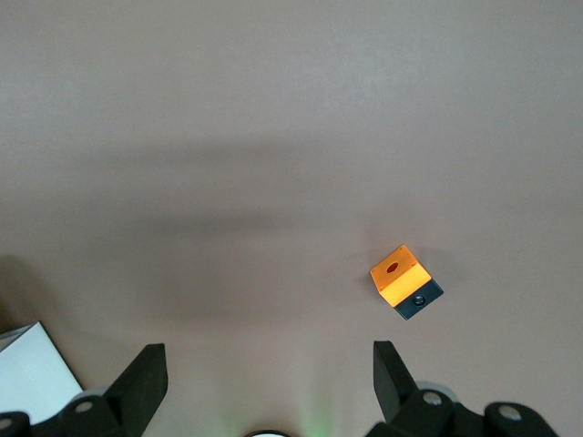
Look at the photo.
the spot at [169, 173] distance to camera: 54 cm.
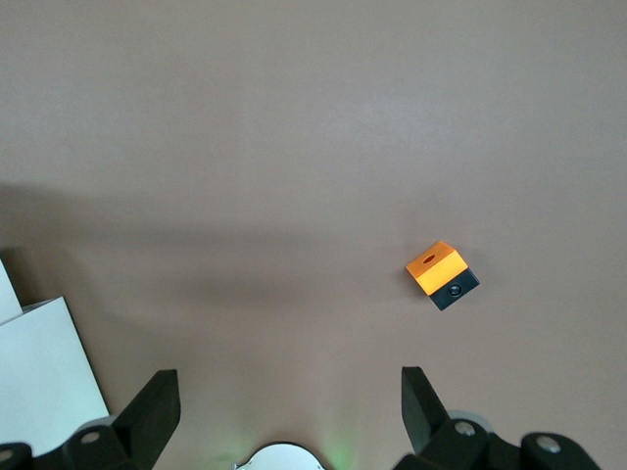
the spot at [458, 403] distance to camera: 68 cm.
